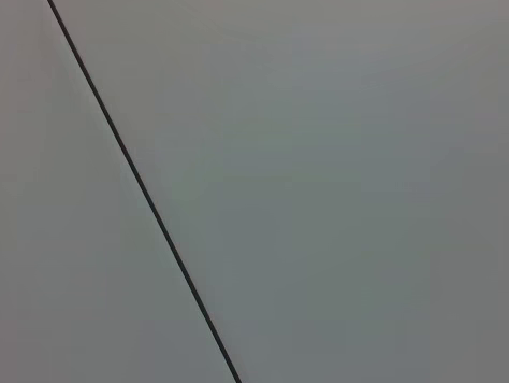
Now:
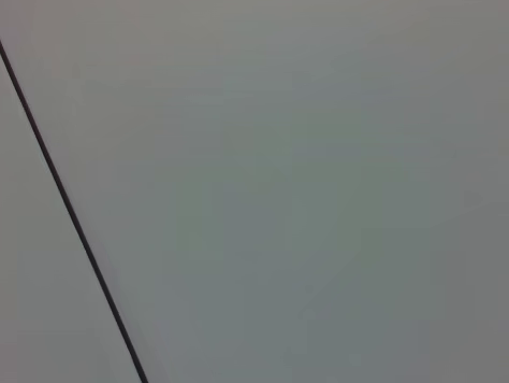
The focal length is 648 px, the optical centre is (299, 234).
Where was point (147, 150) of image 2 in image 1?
[258, 239]
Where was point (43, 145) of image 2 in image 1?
[171, 244]
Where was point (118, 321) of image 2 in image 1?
out of view
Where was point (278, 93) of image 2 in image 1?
[369, 176]
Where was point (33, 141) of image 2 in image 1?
[163, 241]
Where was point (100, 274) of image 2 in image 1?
[226, 353]
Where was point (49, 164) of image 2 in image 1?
[178, 259]
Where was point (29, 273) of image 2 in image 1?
[167, 356]
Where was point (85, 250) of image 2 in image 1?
[212, 332]
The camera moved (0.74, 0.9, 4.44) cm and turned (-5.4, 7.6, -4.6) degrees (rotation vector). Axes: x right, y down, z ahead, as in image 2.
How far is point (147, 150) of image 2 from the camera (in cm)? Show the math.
In image 1: (258, 239)
Lens distortion: small
Corrected for the turn = (258, 239) rotated by (5.4, -7.6, 4.6) degrees = (172, 170)
Parallax in x = 172 − 147 = 25 px
Pixels from centre = 172 − 299 = -127 px
Depth = (focal length × move right − pixels from centre × move ahead) ÷ parallax = (648 × 0.74 − (-127) × 4.44) ÷ 25 = (479.52 − (-563.88)) ÷ 25 = 1043.4 ÷ 25 = 41.7 cm
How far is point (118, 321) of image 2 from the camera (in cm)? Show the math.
In image 1: out of view, so can't triangulate
Estimated depth ≈ 38.6 cm
